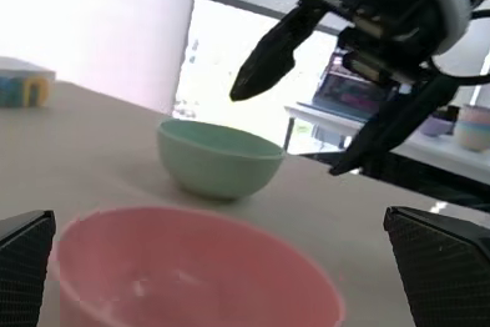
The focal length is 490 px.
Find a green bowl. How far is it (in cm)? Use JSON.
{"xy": [220, 157], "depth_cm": 43.4}
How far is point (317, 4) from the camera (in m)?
0.30
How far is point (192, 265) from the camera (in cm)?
30.2
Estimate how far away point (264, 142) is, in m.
0.53
